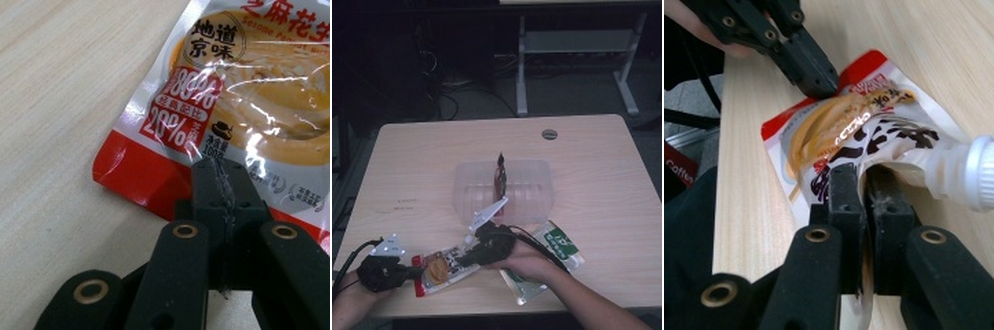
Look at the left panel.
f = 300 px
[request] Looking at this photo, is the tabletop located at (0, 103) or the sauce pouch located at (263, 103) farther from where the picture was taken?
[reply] The tabletop.
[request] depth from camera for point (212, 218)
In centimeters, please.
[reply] 7.2cm.
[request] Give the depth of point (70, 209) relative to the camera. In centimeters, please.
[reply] 11.0cm.
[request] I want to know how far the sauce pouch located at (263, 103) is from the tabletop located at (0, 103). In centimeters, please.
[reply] 10.0cm.
